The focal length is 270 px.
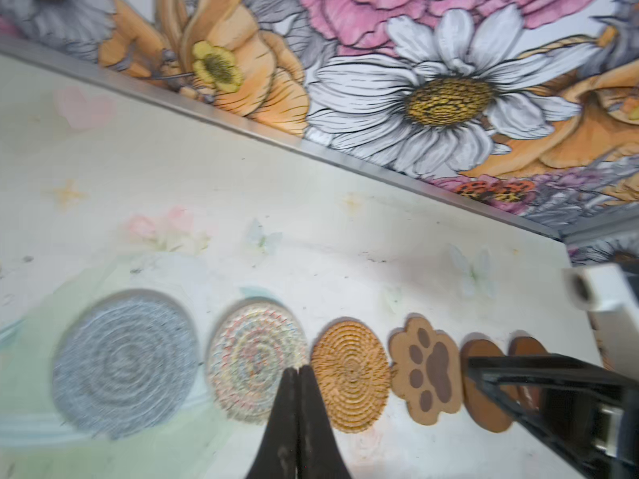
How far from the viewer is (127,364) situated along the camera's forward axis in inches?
8.79

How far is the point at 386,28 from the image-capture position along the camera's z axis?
10.67 inches

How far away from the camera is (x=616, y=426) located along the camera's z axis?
0.185m

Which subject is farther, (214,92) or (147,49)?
(214,92)

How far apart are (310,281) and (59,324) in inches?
9.41

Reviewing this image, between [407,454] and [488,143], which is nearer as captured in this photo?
[407,454]

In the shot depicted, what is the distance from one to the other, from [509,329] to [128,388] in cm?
54.4

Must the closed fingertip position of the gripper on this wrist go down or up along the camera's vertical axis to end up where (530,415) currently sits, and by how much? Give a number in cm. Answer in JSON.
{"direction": "down", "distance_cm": 6.7}

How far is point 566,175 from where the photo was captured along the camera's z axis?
501 mm

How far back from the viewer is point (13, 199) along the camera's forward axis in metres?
0.216

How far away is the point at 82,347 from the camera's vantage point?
8.36 inches

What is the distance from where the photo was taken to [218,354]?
0.254 metres

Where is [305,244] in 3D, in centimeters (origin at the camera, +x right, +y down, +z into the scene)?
(-2.0, 0.6, 34.3)

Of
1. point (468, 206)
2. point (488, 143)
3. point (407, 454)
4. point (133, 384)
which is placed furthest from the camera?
point (468, 206)

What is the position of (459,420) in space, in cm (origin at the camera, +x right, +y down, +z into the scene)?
(18.1, 22.2, 37.7)

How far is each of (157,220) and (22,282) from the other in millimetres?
111

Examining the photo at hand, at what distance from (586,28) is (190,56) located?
16.09 inches

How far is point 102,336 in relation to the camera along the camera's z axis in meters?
0.220

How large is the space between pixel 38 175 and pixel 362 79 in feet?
1.146

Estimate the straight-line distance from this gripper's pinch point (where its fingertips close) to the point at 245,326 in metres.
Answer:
0.195

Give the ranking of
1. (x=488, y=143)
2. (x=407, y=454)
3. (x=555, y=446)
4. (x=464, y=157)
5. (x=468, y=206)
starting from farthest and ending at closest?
(x=468, y=206) > (x=464, y=157) > (x=488, y=143) > (x=407, y=454) > (x=555, y=446)

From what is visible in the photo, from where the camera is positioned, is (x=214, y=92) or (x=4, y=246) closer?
(x=4, y=246)

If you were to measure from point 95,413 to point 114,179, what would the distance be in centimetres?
19.8

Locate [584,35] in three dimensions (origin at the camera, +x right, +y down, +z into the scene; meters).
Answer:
(0.262, -0.190, 0.283)

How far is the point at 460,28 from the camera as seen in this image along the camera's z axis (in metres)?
0.273

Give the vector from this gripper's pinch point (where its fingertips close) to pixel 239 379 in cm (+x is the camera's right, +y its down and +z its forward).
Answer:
(-7.0, 7.8, 16.3)

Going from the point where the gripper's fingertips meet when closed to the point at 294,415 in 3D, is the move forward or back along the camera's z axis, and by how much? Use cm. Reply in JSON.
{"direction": "back", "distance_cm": 2.3}
